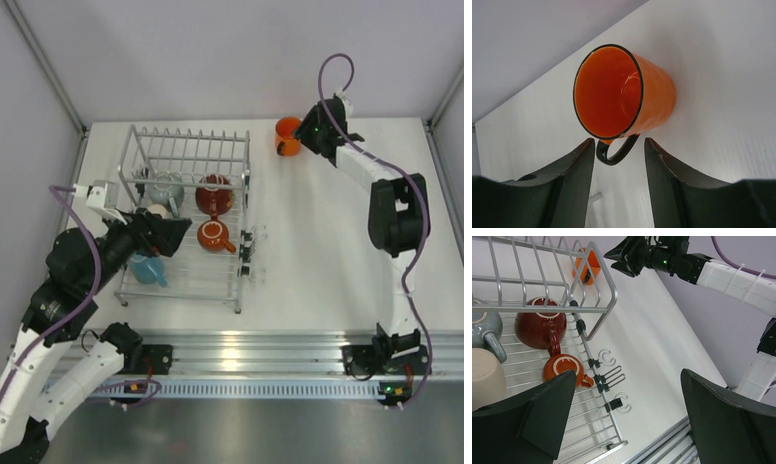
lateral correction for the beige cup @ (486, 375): Left 19.3 centimetres.
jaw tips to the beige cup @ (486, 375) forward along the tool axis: 5.1 centimetres.
